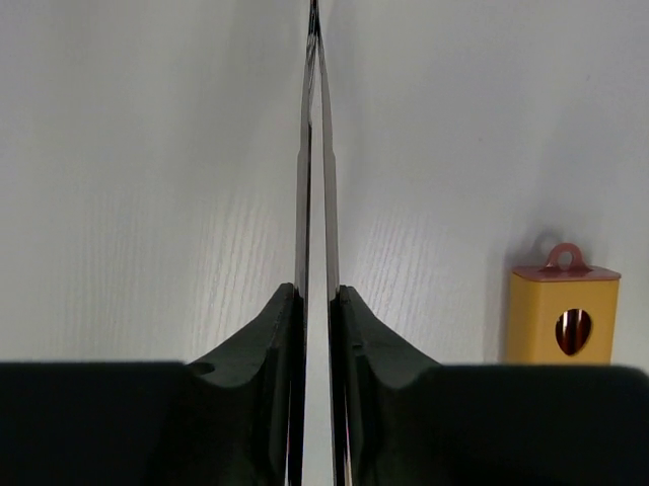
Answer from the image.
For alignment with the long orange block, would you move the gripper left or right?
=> right
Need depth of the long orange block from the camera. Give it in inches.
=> 8.3
